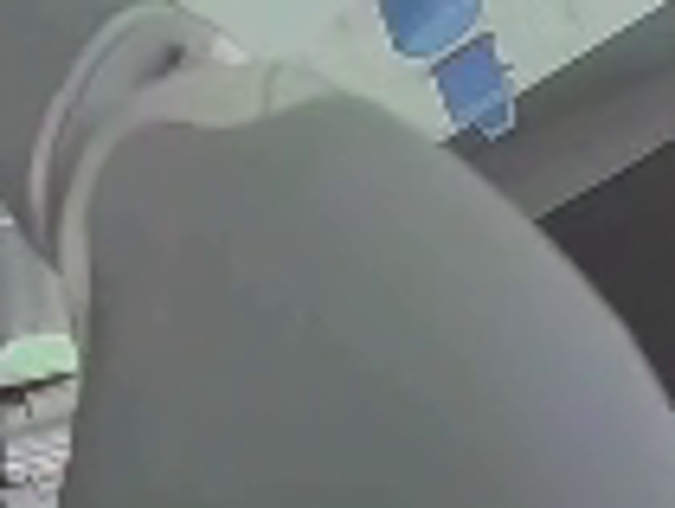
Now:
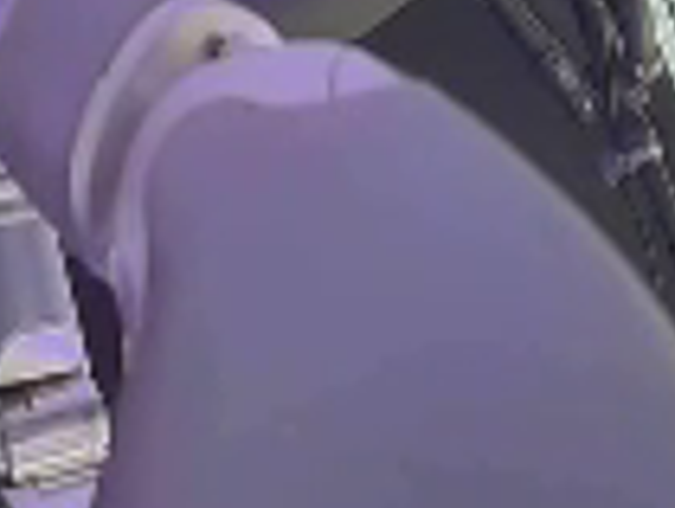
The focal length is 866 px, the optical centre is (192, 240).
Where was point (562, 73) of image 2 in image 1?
out of view
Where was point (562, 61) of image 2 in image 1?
out of view
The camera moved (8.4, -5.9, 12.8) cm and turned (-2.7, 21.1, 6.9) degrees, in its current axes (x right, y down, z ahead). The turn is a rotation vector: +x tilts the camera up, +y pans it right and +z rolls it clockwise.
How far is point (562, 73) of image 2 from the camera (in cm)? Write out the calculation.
Match in image 1: out of view, so can't triangulate
Depth ≈ 67.8 cm
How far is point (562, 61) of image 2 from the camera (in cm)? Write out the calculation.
Match in image 1: out of view, so can't triangulate
Depth ≈ 67.8 cm
